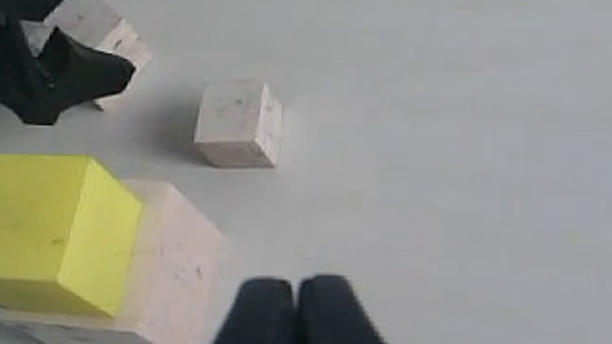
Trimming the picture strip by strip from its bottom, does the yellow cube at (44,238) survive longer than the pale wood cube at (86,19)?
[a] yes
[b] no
b
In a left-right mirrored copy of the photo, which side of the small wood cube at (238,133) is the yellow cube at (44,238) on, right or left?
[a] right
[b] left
a
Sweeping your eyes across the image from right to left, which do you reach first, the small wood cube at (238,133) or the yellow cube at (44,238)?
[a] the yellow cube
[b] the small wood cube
b
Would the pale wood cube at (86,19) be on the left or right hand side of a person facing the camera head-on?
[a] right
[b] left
a
